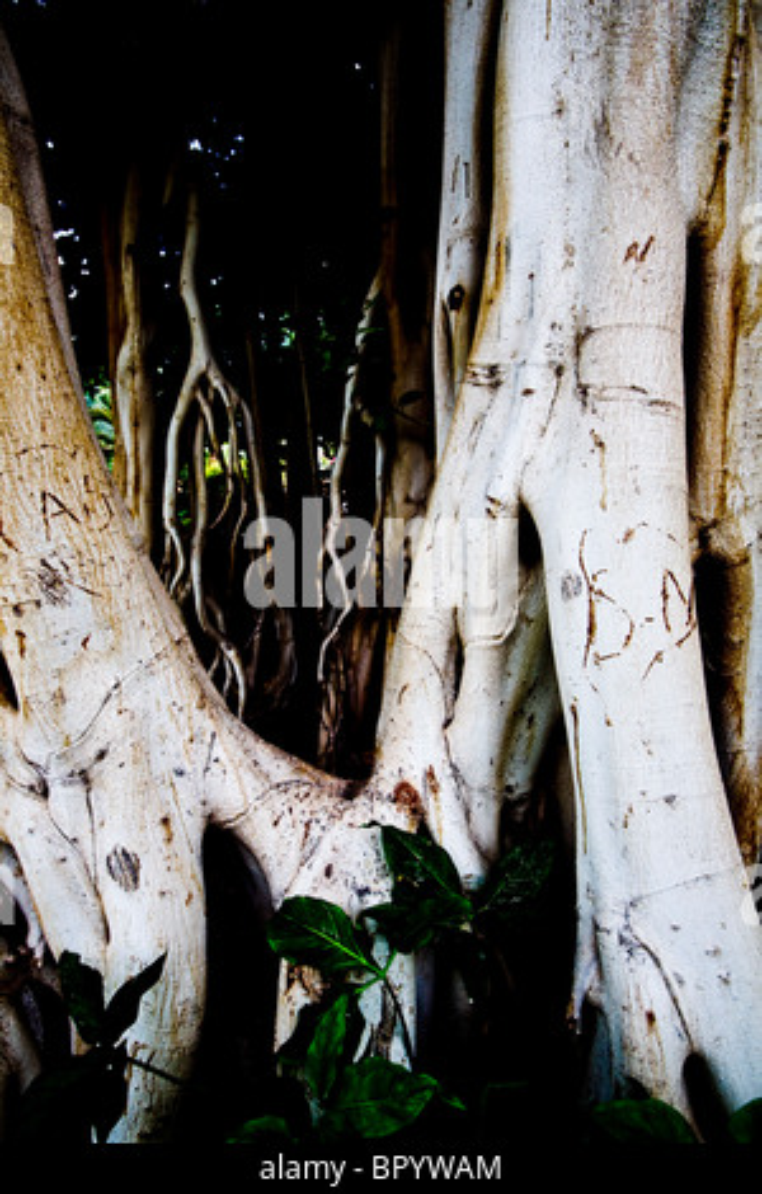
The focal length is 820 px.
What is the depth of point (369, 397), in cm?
169.6
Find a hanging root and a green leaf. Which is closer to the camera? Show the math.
Hanging root: pixel (234, 486), depth ≈ 189.4 cm
Green leaf: pixel (377, 1098), depth ≈ 88.6 cm
Compare the depths: 88.6 < 189.4
Closer: green leaf
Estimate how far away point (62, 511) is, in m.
1.18
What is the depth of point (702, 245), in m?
1.29
